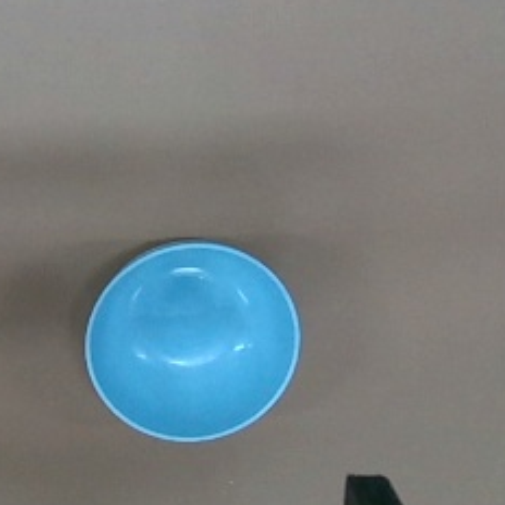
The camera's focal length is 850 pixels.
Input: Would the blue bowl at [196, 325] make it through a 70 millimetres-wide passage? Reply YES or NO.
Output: NO.
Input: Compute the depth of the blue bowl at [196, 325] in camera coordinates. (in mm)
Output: About 570 millimetres.
